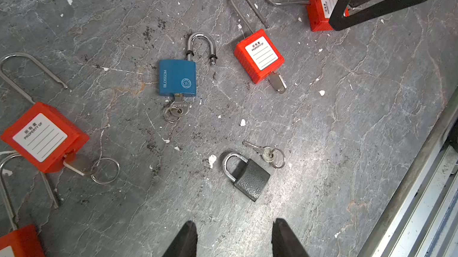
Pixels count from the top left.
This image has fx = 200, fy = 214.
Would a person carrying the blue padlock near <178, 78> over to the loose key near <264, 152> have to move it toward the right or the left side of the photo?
right
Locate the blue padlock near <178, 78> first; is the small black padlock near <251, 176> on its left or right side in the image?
right
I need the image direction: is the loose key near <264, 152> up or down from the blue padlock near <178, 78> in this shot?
down
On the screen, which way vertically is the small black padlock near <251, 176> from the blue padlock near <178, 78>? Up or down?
down
